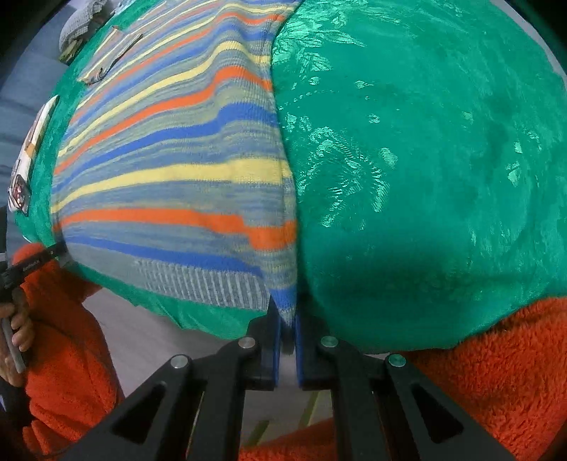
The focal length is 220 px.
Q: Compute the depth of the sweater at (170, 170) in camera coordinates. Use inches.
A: Approx. 4.2 in
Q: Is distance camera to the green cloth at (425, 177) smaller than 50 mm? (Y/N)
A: N
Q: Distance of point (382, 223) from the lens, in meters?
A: Approx. 0.088 m
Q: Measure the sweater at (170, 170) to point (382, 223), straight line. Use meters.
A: Approx. 0.114 m
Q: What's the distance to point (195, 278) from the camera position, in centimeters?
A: Approx. 11.4 cm
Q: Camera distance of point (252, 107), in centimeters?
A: Approx. 8.8 cm
